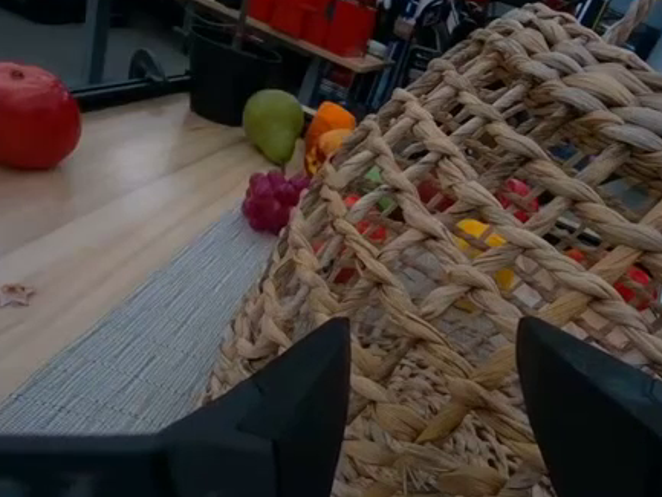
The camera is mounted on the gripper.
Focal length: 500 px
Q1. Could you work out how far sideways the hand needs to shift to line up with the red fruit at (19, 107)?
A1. 11.7 in left

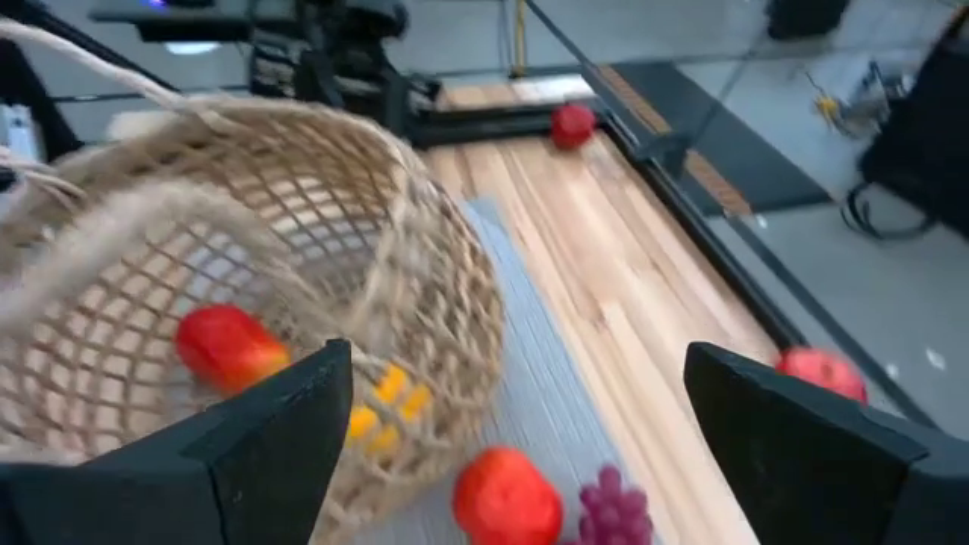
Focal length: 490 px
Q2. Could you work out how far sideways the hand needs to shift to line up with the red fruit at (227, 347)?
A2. 8.2 in left

